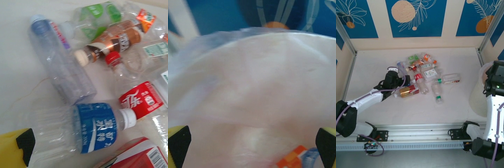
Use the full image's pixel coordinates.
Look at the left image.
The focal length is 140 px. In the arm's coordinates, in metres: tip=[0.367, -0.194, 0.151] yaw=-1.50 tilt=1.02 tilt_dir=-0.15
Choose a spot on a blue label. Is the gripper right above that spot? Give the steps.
Blue label: at (94, 126)
Spot straight below the gripper: (78, 148)
Gap right in the picture ≈ 0.015 m
Gap up in the picture ≈ 0.023 m
Picture right, in the arm's axes = (cos(yaw), sin(yaw)) = (cos(-1.50), sin(-1.50)) = (0.071, -0.997)
Picture up, in the arm's axes = (-sin(yaw), cos(yaw)) = (0.997, 0.071)
Move = gap right × picture right + gap up × picture up = 0.015 × (0.071, -0.997) + 0.023 × (0.997, 0.071) = (0.024, -0.013) m
Goal = tip + move = (0.367, -0.194) + (0.024, -0.013) = (0.391, -0.207) m
Distance to move = √(0.024² + (-0.013)²) = 0.027 m
Lined up (within 0.02 m)? 0.027 ≥ 0.02, so no
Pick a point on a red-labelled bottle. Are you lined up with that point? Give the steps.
Red-labelled bottle: at (142, 100)
Spot straight below the gripper: (78, 148)
Gap right in the picture ≈ 0.089 m
Gap up in the picture ≈ 0.069 m
Picture right, in the arm's axes = (cos(yaw), sin(yaw)) = (cos(-1.50), sin(-1.50)) = (0.071, -0.997)
Picture up, in the arm's axes = (-sin(yaw), cos(yaw)) = (0.997, 0.071)
Move = gap right × picture right + gap up × picture up = 0.089 × (0.071, -0.997) + 0.069 × (0.997, 0.071) = (0.075, -0.084) m
Goal = tip + move = (0.367, -0.194) + (0.075, -0.084) = (0.442, -0.278) m
Distance to move = √(0.075² + (-0.084)²) = 0.113 m
Lined up (within 0.02 m)? 0.113 ≥ 0.02, so no
